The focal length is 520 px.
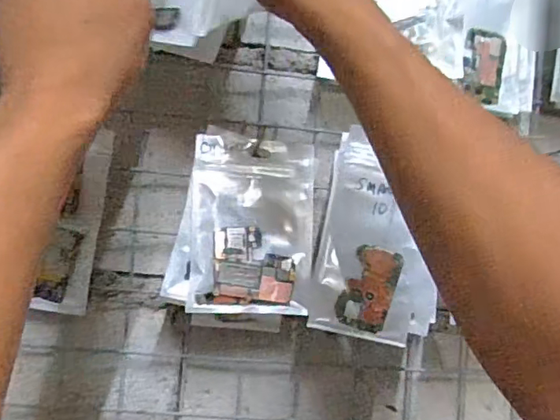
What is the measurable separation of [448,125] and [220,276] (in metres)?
0.259

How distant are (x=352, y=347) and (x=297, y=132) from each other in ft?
0.712

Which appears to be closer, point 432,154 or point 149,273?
point 432,154

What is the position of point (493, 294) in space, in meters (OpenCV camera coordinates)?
(0.094, 0.037, 0.223)

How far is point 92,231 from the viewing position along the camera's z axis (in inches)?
19.38

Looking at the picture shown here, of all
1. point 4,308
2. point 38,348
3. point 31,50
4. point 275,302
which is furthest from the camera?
point 38,348

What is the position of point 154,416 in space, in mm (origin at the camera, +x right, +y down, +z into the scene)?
(-117, 196, 510)

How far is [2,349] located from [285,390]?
1.092ft

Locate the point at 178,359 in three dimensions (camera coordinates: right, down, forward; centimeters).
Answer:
(-9.5, 14.3, 51.3)

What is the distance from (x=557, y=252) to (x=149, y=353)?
405mm

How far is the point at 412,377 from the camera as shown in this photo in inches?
20.18

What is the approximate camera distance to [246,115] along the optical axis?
1.677ft

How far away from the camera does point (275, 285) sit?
0.454 m

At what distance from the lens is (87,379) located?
508 millimetres

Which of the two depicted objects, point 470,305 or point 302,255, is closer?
point 470,305

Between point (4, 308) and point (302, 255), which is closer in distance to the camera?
point (4, 308)

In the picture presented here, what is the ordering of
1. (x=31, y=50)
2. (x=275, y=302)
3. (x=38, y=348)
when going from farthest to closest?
(x=38, y=348), (x=275, y=302), (x=31, y=50)

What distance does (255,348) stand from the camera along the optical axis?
51.4 centimetres

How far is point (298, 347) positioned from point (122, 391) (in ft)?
0.555

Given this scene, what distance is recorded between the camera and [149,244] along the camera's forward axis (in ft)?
1.695

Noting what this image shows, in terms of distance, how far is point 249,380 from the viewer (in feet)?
1.688

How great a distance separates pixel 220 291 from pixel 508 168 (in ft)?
0.921

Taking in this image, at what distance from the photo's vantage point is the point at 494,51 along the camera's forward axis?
461 millimetres
